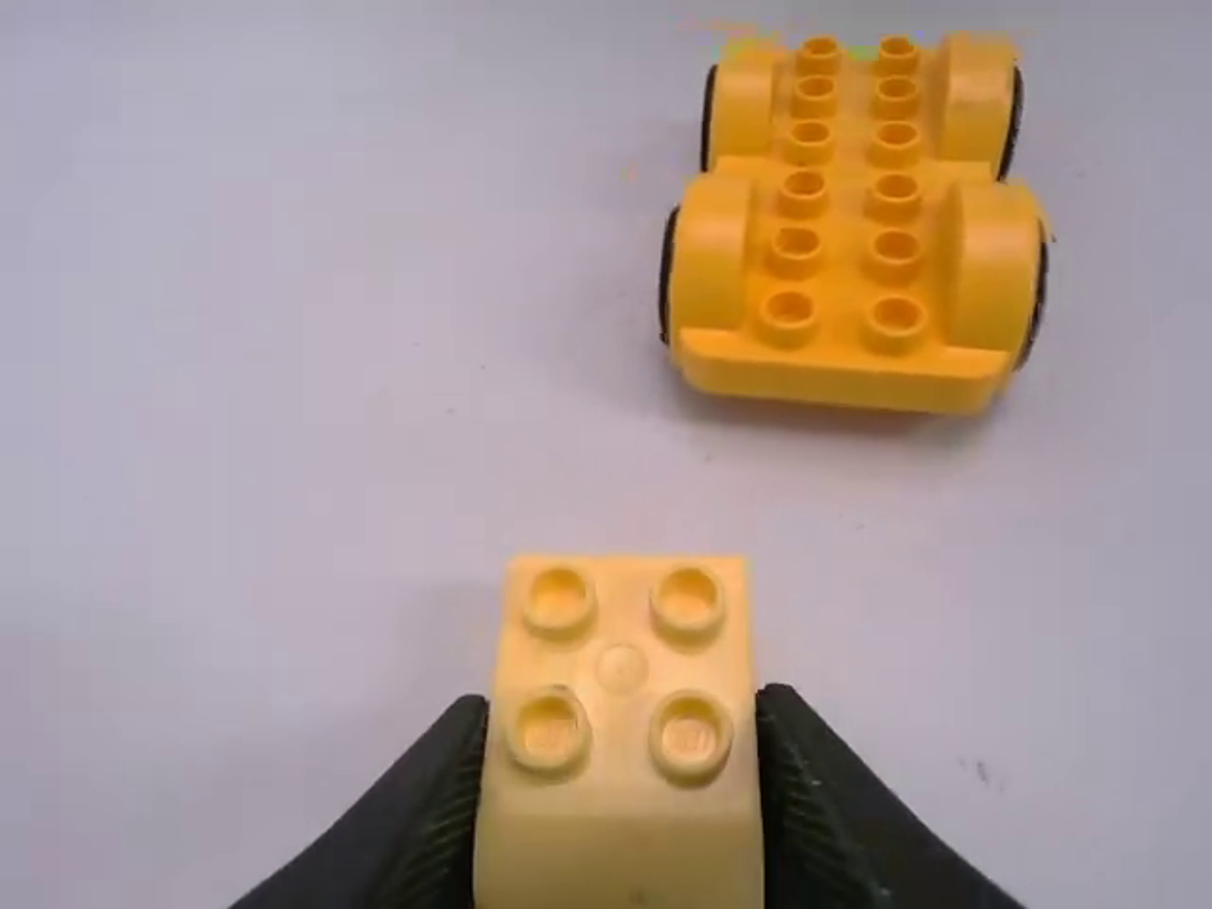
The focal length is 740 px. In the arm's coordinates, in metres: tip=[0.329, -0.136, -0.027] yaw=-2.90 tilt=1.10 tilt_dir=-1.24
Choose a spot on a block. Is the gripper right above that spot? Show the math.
Block: pixel (623, 663)
Going straight down, the gripper lands at: (626, 730)
Offset right in the image ~ 0.001 m
Offset up in the image ~ 0.005 m
Image right, in the arm's axes = (cos(yaw), sin(yaw)) = (cos(-2.90), sin(-2.90)) = (-0.971, -0.239)
Image up, in the arm's axes = (-sin(yaw), cos(yaw)) = (0.239, -0.971)
Move = offset right * image right + offset up * image up = 0.001 * (-0.971, -0.239) + 0.005 * (0.239, -0.971) = (0.000, -0.005) m
New position = tip + move = (0.329, -0.136) + (0.000, -0.005) = (0.329, -0.141) m
Length of the move = sqrt(0.000**2 + (-0.005)**2) = 0.005 m
Lined up (within 0.02 m)? 0.005 < 0.02, so yes
